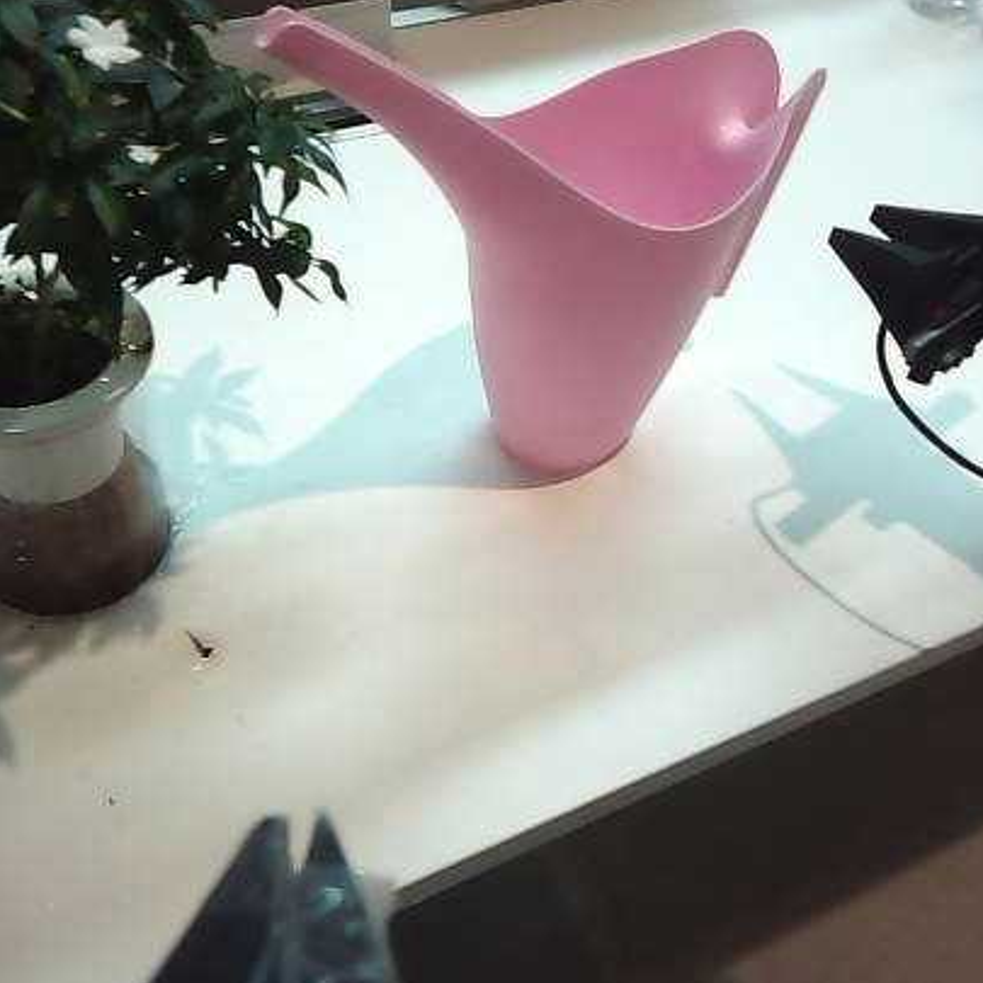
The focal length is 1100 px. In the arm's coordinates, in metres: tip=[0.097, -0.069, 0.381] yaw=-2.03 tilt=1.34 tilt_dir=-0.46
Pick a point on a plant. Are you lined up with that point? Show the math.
Plant: pixel (3, 103)
Where the gripper would land if lowered straight down: below the image
Error right in the image ≈ -0.121 m
Error up in the image ≈ 0.281 m
Image right, in the arm's axes = (cos(yaw), sin(yaw)) = (cos(-2.03), sin(-2.03)) = (-0.443, -0.896)
Image up, in the arm's axes = (-sin(yaw), cos(yaw)) = (0.896, -0.443)
Move = error right × image right + error up × image up = -0.121 × (-0.443, -0.896) + 0.281 × (0.896, -0.443) = (0.305, -0.016) m
Goal = tip + move = (0.097, -0.069) + (0.305, -0.016) = (0.402, -0.085) m
Length of the move = √(0.305² + (-0.016)²) = 0.305 m
Lined up (within 0.02 m)? 0.305 ≥ 0.02, so no
